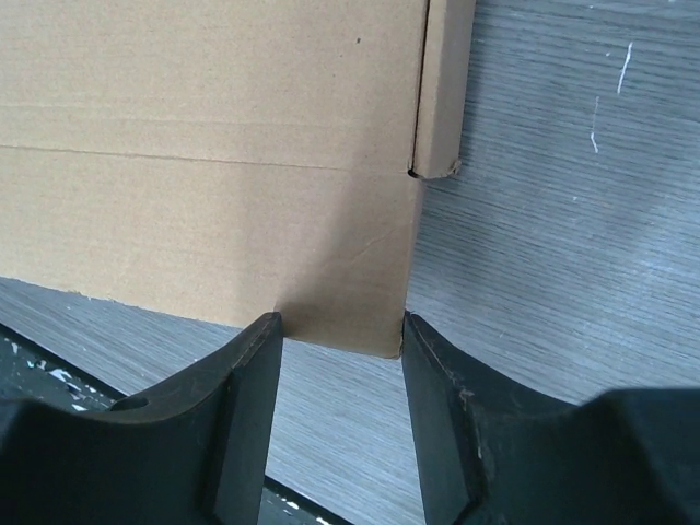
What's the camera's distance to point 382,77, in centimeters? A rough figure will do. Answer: 12 centimeters.
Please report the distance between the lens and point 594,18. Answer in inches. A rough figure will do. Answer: 6 inches.
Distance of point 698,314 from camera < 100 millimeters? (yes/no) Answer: No.
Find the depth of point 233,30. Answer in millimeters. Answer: 135 millimeters.
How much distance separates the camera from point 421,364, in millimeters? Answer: 108 millimeters.
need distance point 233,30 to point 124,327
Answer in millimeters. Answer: 227 millimeters.
